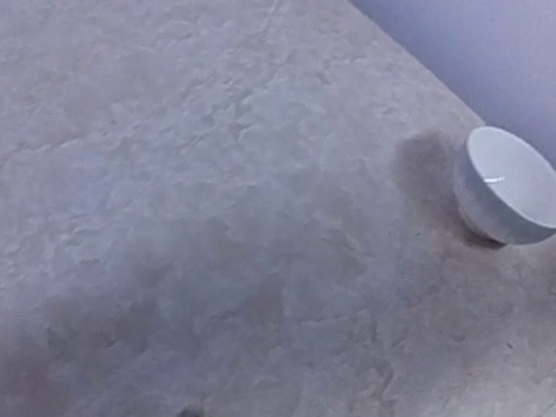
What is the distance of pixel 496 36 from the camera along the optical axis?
66.0cm

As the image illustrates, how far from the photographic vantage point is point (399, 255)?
427 millimetres

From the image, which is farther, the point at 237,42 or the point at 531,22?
the point at 531,22

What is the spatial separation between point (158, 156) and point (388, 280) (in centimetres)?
19.6

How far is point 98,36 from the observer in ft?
1.543

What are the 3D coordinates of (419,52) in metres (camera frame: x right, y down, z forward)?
(0.198, -0.225, 0.746)

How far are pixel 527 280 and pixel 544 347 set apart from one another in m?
0.071

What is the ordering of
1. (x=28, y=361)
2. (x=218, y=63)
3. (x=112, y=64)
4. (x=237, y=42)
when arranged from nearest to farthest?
(x=28, y=361)
(x=112, y=64)
(x=218, y=63)
(x=237, y=42)

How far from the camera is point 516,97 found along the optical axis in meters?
0.671

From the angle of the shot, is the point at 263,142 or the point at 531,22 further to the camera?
the point at 531,22

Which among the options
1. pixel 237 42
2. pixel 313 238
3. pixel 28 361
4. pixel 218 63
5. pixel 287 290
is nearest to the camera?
pixel 28 361

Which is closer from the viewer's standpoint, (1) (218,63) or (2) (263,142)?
(2) (263,142)

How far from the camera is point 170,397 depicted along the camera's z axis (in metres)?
0.292

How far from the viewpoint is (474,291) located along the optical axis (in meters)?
0.431

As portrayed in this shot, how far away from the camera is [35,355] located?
27.8cm

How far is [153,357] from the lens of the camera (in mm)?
304

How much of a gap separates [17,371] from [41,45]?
0.290m

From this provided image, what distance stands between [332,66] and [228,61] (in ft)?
0.400

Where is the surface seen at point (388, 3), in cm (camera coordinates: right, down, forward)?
(15.5, -30.0, 75.3)

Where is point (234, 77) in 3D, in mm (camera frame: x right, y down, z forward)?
(-41, -121, 500)

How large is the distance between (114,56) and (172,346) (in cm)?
27.2

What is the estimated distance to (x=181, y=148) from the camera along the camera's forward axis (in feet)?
1.372

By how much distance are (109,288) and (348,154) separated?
0.251 m
